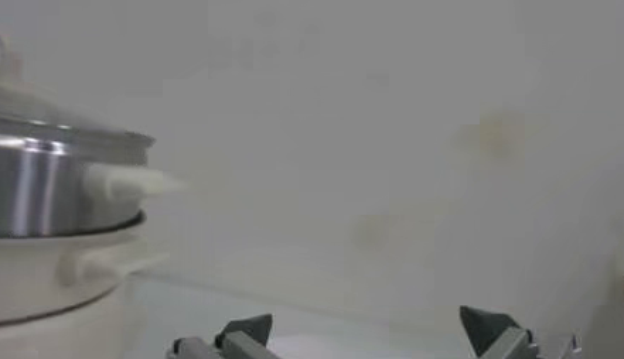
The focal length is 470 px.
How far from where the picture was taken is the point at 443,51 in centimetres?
71.6

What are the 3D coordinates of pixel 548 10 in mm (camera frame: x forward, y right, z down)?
(706, 363, -260)

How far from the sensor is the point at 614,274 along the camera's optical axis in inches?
27.30

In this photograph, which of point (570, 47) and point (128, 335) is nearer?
point (128, 335)

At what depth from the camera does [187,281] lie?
0.726 metres

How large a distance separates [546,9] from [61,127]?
0.691 meters

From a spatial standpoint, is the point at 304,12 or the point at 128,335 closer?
the point at 128,335

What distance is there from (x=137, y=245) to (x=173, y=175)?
0.368 metres

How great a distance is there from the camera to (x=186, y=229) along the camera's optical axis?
2.407ft

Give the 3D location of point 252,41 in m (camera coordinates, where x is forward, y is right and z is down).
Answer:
(0.735, -0.089, -0.209)

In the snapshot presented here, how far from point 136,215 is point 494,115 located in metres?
0.543

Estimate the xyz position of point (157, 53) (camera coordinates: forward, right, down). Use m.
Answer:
(0.743, -0.233, -0.191)

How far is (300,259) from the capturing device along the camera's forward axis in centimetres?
72.3

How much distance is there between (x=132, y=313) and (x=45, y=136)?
1.120ft

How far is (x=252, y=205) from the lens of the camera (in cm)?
72.9

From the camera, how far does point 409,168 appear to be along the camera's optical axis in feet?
2.350

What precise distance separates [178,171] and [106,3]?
276 mm

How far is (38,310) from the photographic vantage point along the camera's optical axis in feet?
1.046

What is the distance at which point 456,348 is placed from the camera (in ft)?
2.131

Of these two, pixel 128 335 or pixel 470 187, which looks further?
pixel 470 187

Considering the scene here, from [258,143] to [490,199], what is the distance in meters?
0.371
